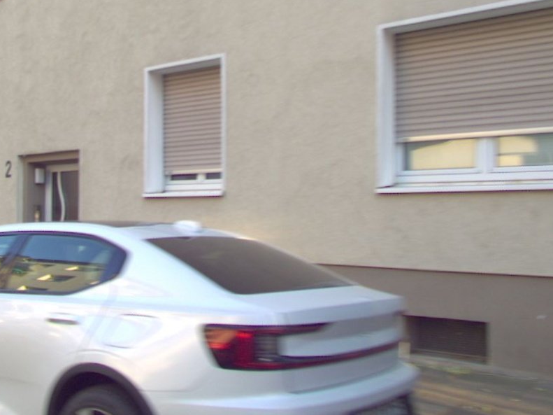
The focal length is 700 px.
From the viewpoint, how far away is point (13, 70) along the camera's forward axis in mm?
10062

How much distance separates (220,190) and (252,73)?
4.37 ft

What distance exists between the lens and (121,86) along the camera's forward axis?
349 inches

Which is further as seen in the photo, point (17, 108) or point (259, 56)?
point (17, 108)

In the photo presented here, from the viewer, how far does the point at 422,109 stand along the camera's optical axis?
711 cm

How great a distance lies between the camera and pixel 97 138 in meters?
9.12

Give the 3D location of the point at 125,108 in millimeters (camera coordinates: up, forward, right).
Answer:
(1248, 8830, -1941)

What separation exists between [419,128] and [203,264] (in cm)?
424

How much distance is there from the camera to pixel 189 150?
867 cm

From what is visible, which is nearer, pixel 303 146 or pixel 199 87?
pixel 303 146

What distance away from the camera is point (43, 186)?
10372mm

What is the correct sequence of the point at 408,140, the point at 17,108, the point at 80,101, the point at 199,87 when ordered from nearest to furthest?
1. the point at 408,140
2. the point at 199,87
3. the point at 80,101
4. the point at 17,108

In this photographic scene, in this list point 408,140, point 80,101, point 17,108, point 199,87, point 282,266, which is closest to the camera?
point 282,266

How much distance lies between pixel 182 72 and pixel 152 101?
1.88ft

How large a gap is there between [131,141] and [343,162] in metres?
2.97

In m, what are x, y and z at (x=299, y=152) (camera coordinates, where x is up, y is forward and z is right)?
(0.56, 7.52, 0.23)

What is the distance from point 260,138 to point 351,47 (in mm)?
1340

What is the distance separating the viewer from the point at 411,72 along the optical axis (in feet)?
23.7

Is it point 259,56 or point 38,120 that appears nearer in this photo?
point 259,56

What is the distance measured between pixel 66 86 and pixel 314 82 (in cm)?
390

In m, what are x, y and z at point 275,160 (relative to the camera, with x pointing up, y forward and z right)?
(0.50, 7.64, -0.02)

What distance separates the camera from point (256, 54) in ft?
25.6

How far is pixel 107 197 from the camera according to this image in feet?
29.5
